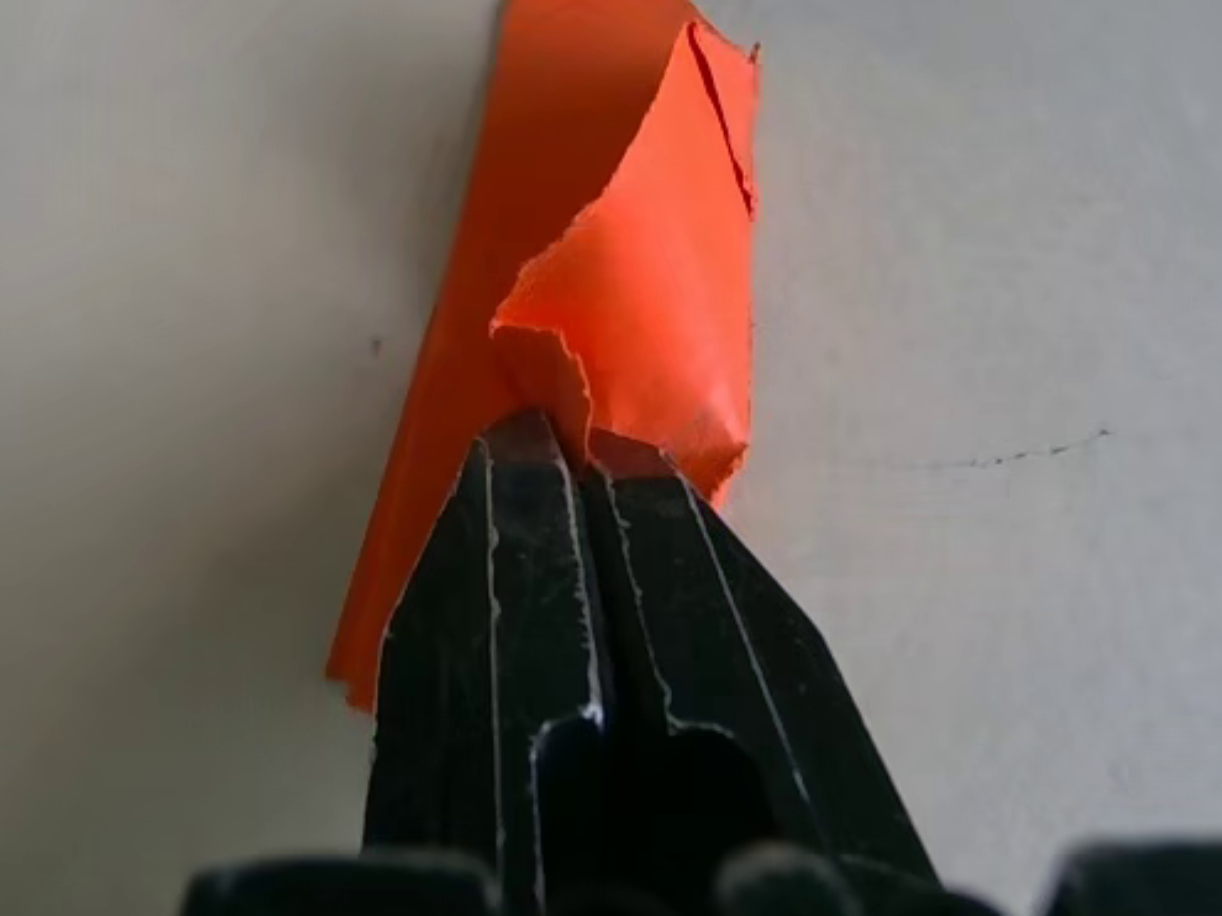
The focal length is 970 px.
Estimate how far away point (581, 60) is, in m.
0.14
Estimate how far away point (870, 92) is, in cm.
15.6
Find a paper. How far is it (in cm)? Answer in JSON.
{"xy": [591, 304], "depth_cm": 10.1}
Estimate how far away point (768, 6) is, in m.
0.16
